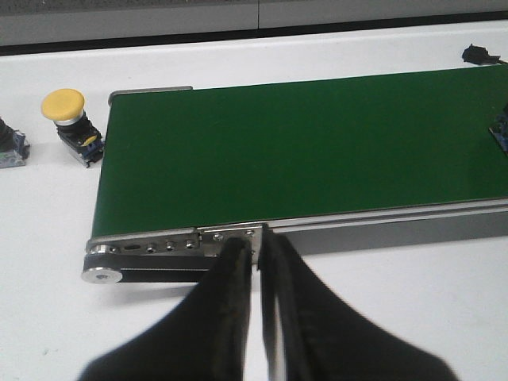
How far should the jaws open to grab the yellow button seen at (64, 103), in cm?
3.7 cm.
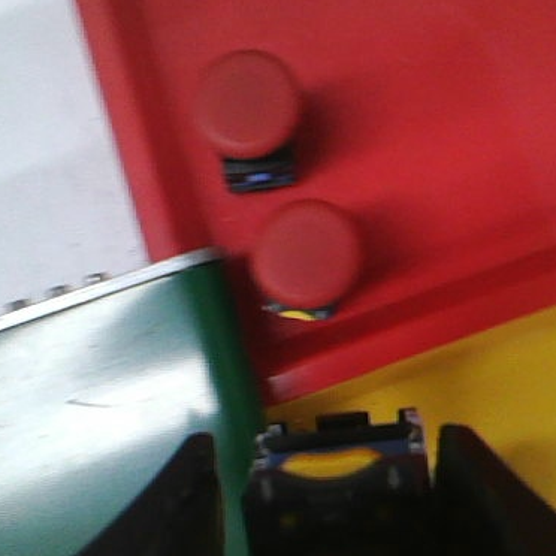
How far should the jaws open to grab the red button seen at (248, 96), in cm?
3.7 cm.
